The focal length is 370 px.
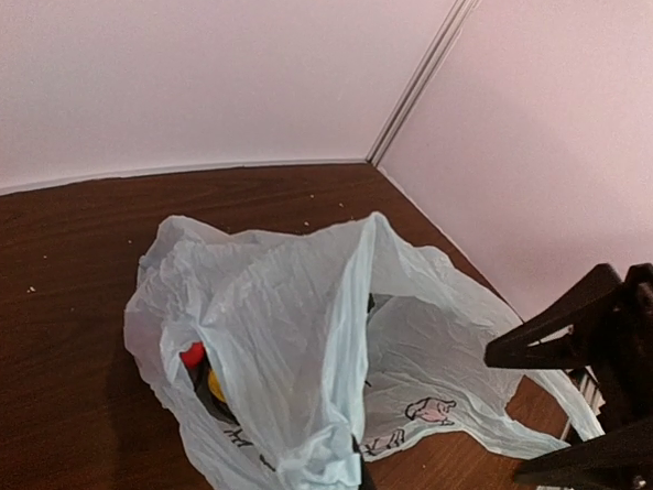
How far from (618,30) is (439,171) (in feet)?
1.700

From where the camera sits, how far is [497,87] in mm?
690

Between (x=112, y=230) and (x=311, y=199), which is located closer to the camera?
(x=112, y=230)

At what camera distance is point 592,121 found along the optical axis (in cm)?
56.3

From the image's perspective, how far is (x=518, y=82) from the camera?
655 millimetres

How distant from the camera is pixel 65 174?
17.58 inches

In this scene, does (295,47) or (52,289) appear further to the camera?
(295,47)

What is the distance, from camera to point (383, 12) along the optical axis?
0.608 m

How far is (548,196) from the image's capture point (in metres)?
0.656

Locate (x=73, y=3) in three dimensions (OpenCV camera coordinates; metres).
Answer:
(-0.297, -0.286, 0.303)

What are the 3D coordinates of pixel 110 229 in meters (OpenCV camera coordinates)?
(-0.274, -0.021, 0.417)

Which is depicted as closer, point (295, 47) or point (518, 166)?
point (295, 47)

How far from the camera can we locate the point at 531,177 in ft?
2.219

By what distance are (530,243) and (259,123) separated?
59.1 cm

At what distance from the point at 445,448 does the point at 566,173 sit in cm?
56.4

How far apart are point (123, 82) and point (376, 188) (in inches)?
21.48

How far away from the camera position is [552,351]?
0.538ft

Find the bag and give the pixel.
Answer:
(287, 345)
